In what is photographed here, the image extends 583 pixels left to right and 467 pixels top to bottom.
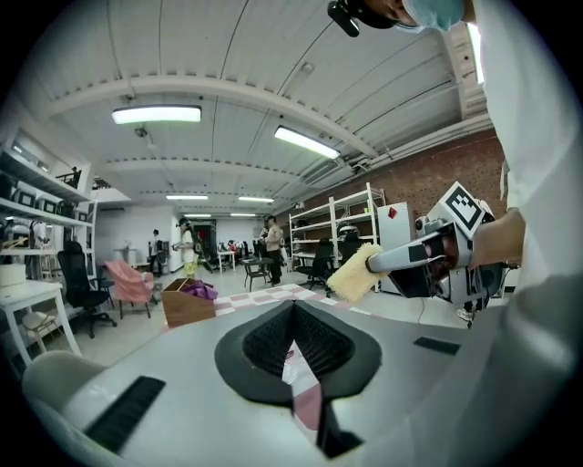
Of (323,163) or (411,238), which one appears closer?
(411,238)

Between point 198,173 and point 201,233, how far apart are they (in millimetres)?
3011

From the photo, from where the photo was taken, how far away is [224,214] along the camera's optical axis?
532.4cm

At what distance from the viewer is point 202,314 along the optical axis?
352mm

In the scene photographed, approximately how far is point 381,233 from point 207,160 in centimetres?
384.1

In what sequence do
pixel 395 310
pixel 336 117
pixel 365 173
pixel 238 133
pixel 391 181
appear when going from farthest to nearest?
pixel 365 173 → pixel 391 181 → pixel 238 133 → pixel 336 117 → pixel 395 310

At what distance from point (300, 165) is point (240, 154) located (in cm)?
148.5

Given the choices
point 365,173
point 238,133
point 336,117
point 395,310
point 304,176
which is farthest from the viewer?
point 304,176

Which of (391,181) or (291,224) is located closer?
(391,181)

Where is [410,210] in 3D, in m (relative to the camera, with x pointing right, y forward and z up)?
(2.011, 1.911, 0.399)

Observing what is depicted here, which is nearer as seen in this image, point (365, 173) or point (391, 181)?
point (391, 181)

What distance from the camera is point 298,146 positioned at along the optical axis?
2.523m

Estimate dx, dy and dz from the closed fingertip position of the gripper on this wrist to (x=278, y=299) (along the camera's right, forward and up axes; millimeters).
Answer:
(-69, 444, -230)

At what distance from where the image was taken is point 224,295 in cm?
258.7

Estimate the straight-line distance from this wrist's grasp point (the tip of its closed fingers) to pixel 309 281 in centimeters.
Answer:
307.1

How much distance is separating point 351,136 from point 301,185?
2.466 metres

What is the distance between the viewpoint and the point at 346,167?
9.449 feet

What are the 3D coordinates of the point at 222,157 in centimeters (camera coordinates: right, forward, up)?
(-151.9, 258.7, 166.4)

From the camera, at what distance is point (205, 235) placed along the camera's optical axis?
17.209 feet

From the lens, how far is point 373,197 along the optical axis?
2.636m

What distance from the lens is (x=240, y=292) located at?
2758mm

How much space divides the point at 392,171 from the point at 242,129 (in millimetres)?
3019

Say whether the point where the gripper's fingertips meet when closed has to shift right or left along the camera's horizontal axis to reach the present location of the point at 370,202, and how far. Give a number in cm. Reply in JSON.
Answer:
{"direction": "right", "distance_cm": 141.0}

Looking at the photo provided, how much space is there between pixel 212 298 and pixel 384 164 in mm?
3398

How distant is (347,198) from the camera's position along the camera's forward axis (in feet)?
9.191

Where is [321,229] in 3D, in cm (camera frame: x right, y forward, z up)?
(90.9, 430.8, 13.3)

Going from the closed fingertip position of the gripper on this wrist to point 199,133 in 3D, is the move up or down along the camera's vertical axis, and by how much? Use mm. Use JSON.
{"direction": "up", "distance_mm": 1770}
